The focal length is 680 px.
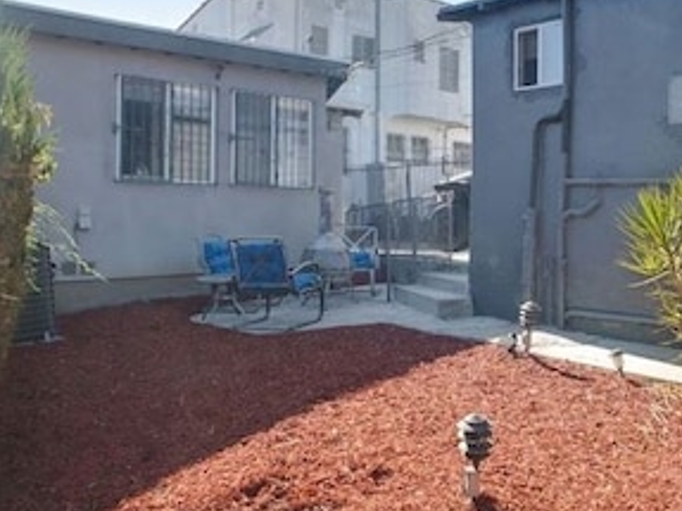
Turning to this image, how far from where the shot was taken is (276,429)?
476 centimetres

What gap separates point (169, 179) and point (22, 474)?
5.59 metres

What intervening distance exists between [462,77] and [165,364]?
19314mm

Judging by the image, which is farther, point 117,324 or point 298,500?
point 117,324

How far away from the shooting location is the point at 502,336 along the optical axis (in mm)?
7533

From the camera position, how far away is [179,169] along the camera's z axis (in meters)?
9.74

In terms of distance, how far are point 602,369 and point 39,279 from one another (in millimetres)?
5767

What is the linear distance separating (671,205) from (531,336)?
8.98 ft

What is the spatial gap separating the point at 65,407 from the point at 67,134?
432cm

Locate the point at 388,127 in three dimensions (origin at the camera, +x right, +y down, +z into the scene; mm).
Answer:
(1660, -4313, 22579)

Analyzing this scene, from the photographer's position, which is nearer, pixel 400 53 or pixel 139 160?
pixel 139 160

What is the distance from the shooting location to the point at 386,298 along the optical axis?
10.5m

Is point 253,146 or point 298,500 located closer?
point 298,500

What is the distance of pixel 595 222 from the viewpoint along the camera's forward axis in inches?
300

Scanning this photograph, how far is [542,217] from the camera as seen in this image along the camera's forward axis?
818 centimetres

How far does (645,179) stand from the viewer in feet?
23.1

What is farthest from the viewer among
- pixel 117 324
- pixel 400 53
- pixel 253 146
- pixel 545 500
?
pixel 400 53

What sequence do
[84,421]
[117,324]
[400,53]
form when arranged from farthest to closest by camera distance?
[400,53], [117,324], [84,421]

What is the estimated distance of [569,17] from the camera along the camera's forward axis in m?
7.66

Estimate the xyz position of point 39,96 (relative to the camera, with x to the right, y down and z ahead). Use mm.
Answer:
(-3479, -1921, 8640)

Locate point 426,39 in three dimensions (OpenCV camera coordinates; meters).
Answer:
(2.99, -7.47, 22.86)

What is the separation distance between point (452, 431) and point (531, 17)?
581 centimetres

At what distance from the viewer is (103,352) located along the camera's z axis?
7205 millimetres
